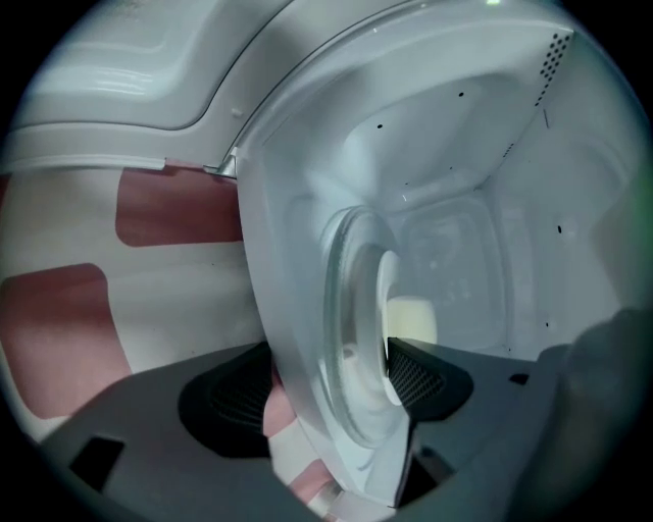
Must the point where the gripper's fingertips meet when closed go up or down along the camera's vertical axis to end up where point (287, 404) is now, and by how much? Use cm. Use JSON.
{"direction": "down", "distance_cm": 5.0}

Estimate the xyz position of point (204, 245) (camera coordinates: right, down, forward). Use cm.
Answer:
(-7.3, -1.1, 7.7)

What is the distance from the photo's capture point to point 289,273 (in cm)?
7.0

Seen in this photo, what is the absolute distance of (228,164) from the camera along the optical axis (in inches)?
2.94

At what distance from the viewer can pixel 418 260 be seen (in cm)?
24.7

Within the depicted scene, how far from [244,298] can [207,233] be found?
4.6 cm

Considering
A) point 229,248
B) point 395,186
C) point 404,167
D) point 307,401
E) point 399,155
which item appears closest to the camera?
point 307,401

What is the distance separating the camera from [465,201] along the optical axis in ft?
0.612

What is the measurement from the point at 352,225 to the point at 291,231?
5.5cm

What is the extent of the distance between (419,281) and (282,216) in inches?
10.36

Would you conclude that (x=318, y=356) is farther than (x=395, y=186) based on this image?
No

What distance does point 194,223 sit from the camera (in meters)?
0.073

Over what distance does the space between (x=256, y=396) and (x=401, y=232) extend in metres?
0.285

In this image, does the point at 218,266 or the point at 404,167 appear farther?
the point at 404,167

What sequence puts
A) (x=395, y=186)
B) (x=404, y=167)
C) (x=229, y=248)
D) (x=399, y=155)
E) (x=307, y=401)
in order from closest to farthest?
1. (x=307, y=401)
2. (x=229, y=248)
3. (x=399, y=155)
4. (x=404, y=167)
5. (x=395, y=186)

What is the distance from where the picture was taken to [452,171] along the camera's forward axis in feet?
0.512

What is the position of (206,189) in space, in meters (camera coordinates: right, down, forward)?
(-0.080, -0.049, 0.080)

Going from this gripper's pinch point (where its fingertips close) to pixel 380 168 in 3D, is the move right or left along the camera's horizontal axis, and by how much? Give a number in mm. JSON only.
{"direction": "right", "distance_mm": 45}

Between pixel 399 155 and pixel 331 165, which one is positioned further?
pixel 399 155

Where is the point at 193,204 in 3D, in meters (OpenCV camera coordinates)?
(-0.082, -0.037, 0.073)

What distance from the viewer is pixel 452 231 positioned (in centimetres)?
20.8

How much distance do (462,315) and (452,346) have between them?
6.2 centimetres

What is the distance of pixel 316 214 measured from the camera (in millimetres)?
95

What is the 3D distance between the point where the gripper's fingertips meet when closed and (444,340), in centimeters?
25.1

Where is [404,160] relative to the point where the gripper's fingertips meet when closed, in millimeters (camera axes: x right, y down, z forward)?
(73, -164, 27)

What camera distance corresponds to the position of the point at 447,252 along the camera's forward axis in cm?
21.8

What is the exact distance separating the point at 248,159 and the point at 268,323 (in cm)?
9.0
